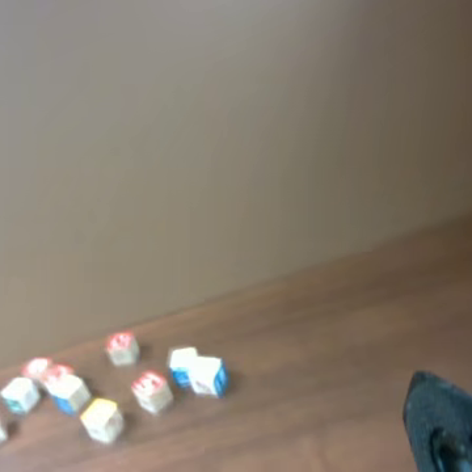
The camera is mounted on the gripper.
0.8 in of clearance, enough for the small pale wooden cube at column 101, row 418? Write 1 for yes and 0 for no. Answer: 0
